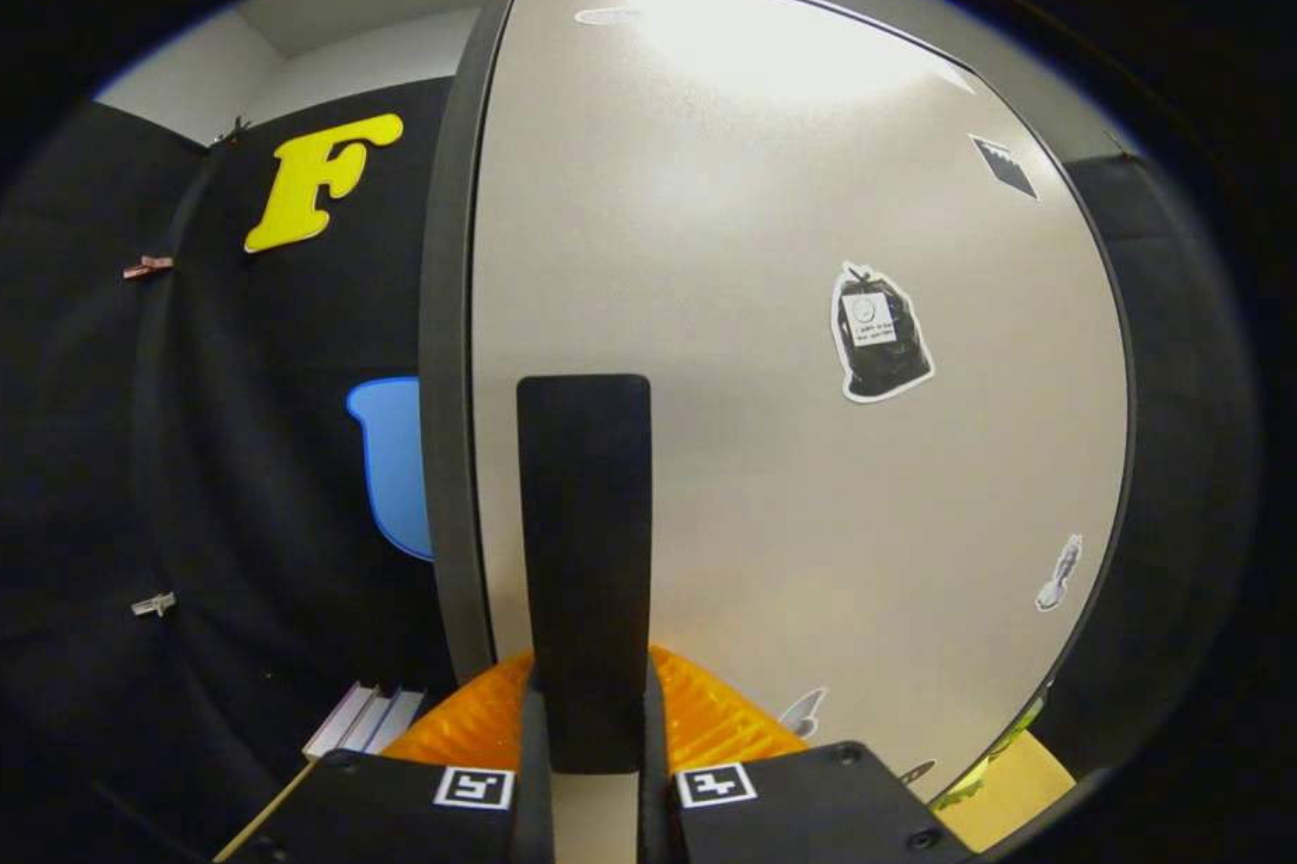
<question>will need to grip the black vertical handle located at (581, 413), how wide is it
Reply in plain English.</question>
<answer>The real-world width of the black vertical handle located at (581, 413) is close to 2.8 centimetres.</answer>
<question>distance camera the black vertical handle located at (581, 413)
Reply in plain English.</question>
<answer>The black vertical handle located at (581, 413) has a depth from the camera of 9.7 centimetres.</answer>
